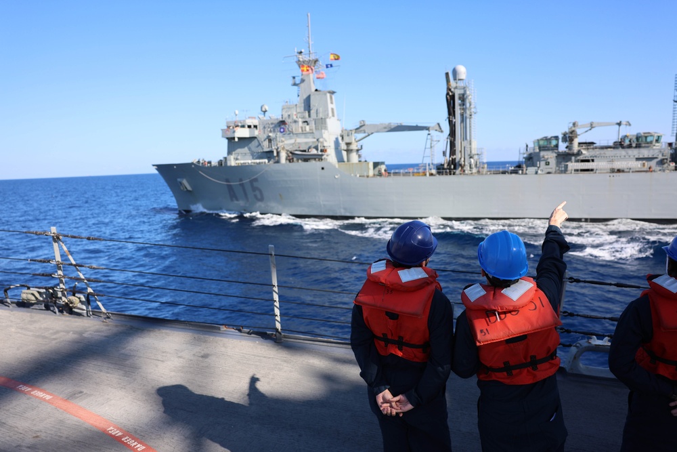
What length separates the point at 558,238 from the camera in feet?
7.09

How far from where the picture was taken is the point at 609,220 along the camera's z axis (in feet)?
69.7

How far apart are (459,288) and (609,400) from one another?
31.7ft

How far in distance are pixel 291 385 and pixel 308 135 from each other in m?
24.5

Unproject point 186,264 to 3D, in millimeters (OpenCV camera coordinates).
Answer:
(-6302, 1600, 16812)

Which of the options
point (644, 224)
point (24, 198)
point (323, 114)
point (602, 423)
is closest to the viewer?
point (602, 423)

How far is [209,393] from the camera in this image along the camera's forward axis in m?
3.26

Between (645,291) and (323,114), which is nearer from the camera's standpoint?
(645,291)

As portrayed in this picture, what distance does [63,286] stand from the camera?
5.07m

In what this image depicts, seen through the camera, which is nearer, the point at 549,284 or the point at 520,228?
the point at 549,284

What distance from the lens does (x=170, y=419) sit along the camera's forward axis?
2961 mm

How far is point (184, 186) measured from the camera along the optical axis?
28250 millimetres

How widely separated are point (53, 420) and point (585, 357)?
9392 mm

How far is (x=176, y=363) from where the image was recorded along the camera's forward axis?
3.74 meters

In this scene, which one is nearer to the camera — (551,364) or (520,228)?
(551,364)

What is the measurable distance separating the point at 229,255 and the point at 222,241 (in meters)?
1.61

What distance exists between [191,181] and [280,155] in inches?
295

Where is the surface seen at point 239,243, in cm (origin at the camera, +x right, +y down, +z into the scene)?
(-476, 85, 1958)

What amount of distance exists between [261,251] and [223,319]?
264 inches

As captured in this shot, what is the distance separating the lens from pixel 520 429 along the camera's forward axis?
5.91ft

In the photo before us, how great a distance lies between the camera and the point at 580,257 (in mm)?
15852

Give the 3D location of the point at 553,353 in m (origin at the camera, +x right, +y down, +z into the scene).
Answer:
(0.99, 0.59, 1.87)

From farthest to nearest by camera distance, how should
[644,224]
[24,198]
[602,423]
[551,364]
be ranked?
[24,198], [644,224], [602,423], [551,364]
